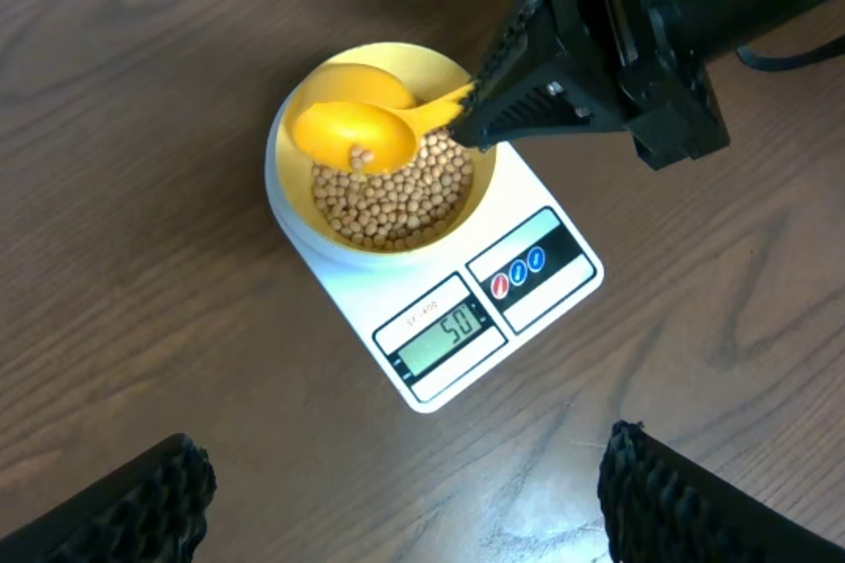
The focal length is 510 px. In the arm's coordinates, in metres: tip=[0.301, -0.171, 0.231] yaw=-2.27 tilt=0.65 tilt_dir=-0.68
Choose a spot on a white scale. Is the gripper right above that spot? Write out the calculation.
White scale: pixel (442, 315)
Where the gripper would land: (410, 408)
Error right in the image ≈ 0.019 m
Error up in the image ≈ 0.057 m
Image right, in the arm's axes = (cos(yaw), sin(yaw)) = (cos(-2.27), sin(-2.27)) = (-0.644, -0.765)
Image up, in the arm's axes = (-sin(yaw), cos(yaw)) = (0.765, -0.644)
Move = error right × image right + error up × image up = 0.019 × (-0.644, -0.765) + 0.057 × (0.765, -0.644) = (0.031, -0.051) m
Target = tip + move = (0.301, -0.171) + (0.031, -0.051) = (0.332, -0.222) m
Distance to move = √(0.031² + (-0.051)²) = 0.060 m
Lined up (within 0.02 m)? 0.060 ≥ 0.02, so no
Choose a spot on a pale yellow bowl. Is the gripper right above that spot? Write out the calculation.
Pale yellow bowl: pixel (424, 69)
Where the gripper would land: (410, 408)
Error right in the image ≈ 0.008 m
Error up in the image ≈ 0.190 m
Image right, in the arm's axes = (cos(yaw), sin(yaw)) = (cos(-2.27), sin(-2.27)) = (-0.644, -0.765)
Image up, in the arm's axes = (-sin(yaw), cos(yaw)) = (0.765, -0.644)
Move = error right × image right + error up × image up = 0.008 × (-0.644, -0.765) + 0.190 × (0.765, -0.644) = (0.140, -0.128) m
Target = tip + move = (0.301, -0.171) + (0.140, -0.128) = (0.441, -0.299) m
Distance to move = √(0.140² + (-0.128)²) = 0.190 m
Lined up (within 0.02 m)? 0.190 ≥ 0.02, so no
